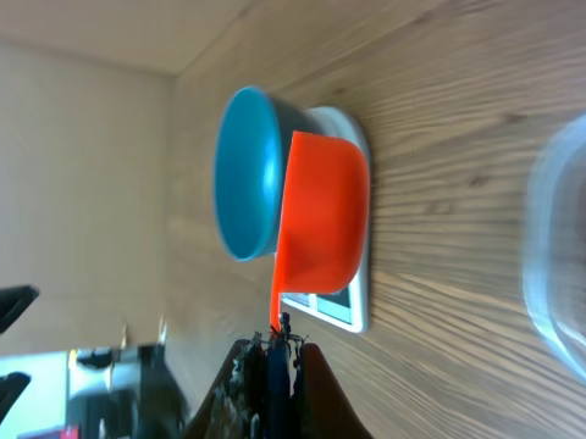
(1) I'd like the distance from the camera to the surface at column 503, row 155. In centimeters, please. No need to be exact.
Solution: 26 cm
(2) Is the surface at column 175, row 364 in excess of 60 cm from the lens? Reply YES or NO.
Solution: YES
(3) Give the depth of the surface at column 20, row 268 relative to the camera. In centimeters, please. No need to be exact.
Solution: 93 cm
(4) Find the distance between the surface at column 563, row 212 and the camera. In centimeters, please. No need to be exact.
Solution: 17 cm
